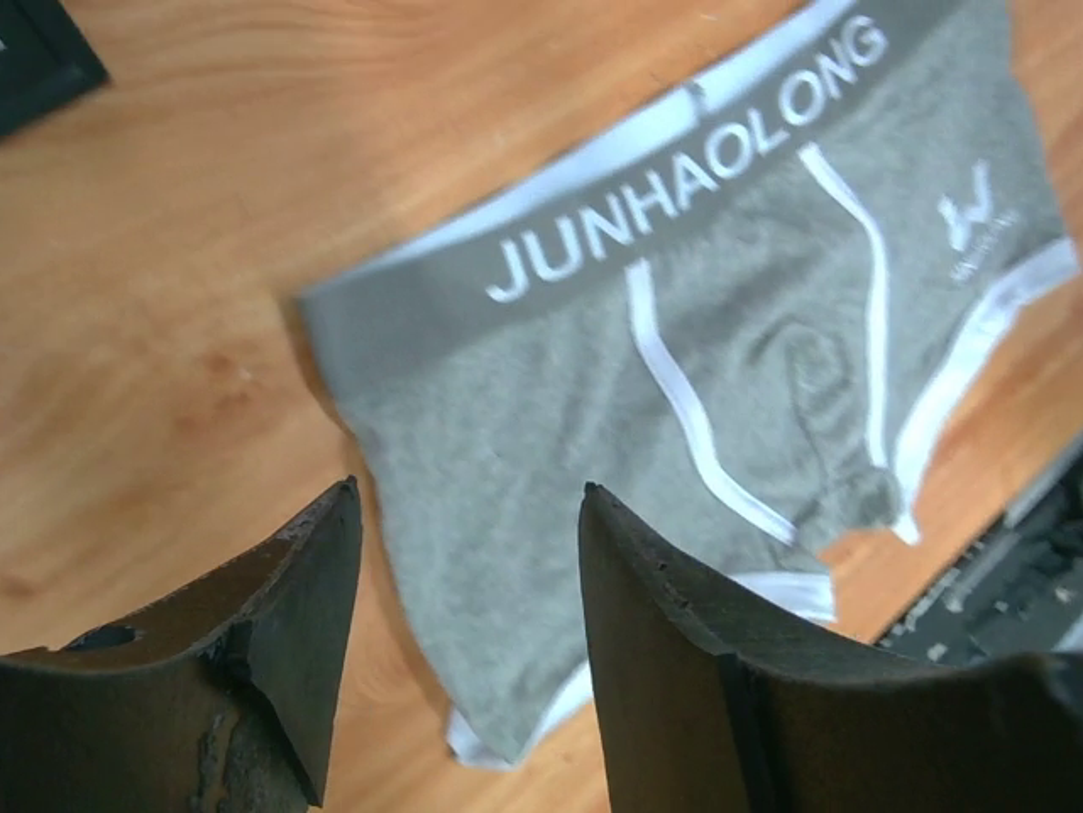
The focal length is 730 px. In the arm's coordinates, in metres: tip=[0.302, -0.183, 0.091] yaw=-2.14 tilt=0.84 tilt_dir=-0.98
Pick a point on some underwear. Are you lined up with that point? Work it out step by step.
Underwear: at (694, 329)
Where the gripper would land, going straight down: (360, 435)
Error right in the image: about 0.122 m
Error up in the image: about 0.033 m
Image right, in the arm's axes = (cos(yaw), sin(yaw)) = (cos(-2.14), sin(-2.14)) = (-0.539, -0.842)
Image up, in the arm's axes = (-sin(yaw), cos(yaw)) = (0.842, -0.539)
Move = error right * image right + error up * image up = 0.122 * (-0.539, -0.842) + 0.033 * (0.842, -0.539) = (-0.038, -0.121) m
Goal = tip + move = (0.302, -0.183) + (-0.038, -0.121) = (0.264, -0.304) m
Distance to move = sqrt((-0.038)^2 + (-0.121)^2) = 0.127 m
Lined up (within 0.02 m)? 0.127 >= 0.02, so no
